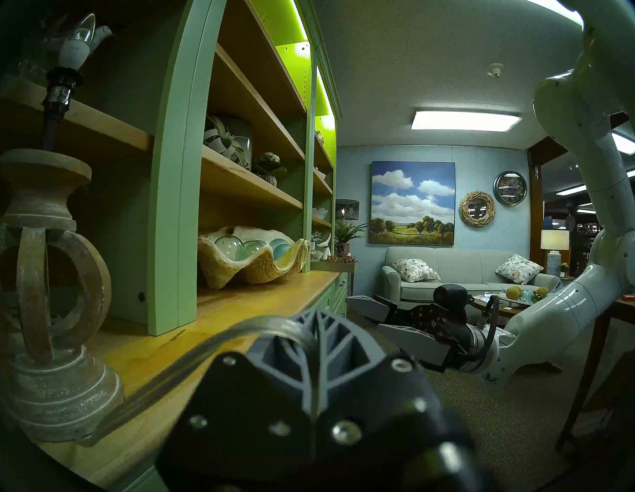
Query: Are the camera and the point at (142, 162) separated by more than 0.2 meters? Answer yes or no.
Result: yes
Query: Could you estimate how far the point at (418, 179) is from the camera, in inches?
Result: 137.3 inches
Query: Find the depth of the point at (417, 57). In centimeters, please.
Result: 182.8 centimeters
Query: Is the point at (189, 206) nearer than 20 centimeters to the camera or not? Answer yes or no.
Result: no
